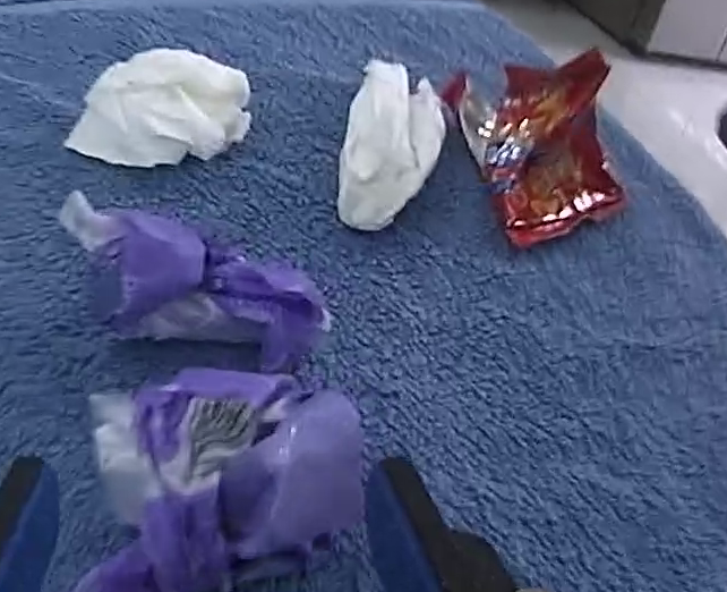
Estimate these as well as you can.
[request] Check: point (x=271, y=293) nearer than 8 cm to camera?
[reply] No
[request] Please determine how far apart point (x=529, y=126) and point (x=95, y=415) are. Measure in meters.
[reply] 0.205 m
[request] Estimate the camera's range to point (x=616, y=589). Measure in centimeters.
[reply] 17.6 cm
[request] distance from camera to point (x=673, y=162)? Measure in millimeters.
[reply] 1447 mm
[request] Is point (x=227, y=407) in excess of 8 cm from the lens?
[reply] Yes
